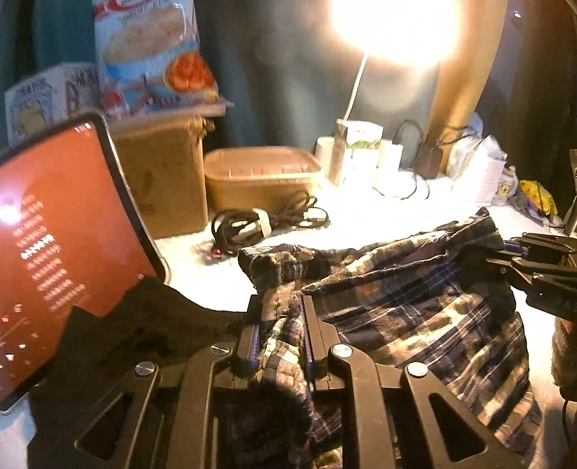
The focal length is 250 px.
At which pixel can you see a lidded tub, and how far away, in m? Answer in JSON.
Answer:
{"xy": [263, 176], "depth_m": 0.297}

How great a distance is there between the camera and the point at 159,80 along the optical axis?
225 mm

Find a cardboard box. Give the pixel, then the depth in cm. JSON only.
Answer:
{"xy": [163, 176], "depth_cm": 22.7}

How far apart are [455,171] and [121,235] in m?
0.579

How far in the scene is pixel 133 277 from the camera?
0.173 m

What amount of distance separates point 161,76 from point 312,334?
31.4 cm

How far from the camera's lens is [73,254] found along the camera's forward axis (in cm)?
13.4

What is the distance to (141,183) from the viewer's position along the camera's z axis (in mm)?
221

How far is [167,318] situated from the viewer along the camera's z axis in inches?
5.78

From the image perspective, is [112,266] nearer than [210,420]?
No

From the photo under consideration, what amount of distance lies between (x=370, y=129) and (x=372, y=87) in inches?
3.08

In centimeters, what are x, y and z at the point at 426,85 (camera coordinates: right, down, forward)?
(23.4, -25.1, 30.8)

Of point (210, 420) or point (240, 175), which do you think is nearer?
point (210, 420)

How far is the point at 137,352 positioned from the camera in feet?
0.401

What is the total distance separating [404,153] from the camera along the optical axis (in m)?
0.421

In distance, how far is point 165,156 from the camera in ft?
0.709

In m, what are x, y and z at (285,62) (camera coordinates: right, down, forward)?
(-0.003, -0.250, 0.293)

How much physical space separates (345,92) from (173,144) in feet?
0.913

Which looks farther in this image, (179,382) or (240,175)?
(240,175)

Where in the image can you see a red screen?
[43,248]
